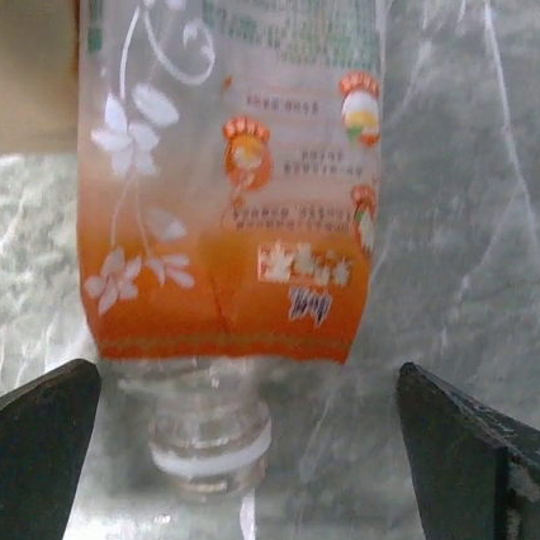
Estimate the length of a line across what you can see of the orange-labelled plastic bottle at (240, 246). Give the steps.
Physical span ≈ 6.0 cm
Edge pixels: (78, 243), (372, 249)
Apparent span = √((372 − 78)² + (249 − 243)²) = 294 px
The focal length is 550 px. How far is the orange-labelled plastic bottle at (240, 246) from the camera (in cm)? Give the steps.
Distance from the camera = focal length × physical span / apparent span = 550 × 6.0 / 294 = 11.2 cm
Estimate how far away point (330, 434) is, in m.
0.154
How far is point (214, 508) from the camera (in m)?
0.155
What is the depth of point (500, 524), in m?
0.082
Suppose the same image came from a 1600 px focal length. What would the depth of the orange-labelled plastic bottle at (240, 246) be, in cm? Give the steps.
Distance from the camera = focal length × physical span / apparent span = 1600 × 6.0 / 294 = 32.7 cm
